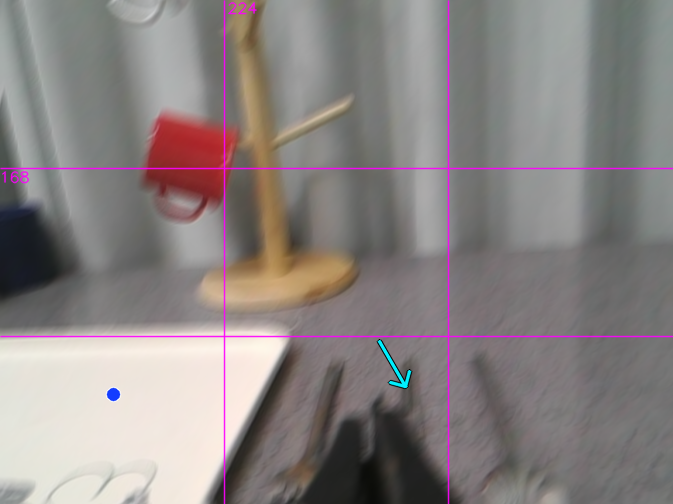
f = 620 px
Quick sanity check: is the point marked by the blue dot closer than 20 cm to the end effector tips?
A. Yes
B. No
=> B. No
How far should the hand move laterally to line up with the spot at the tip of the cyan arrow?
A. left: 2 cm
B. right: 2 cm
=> B. right: 2 cm
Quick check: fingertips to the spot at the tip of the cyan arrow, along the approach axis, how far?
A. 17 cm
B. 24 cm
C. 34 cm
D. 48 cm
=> B. 24 cm
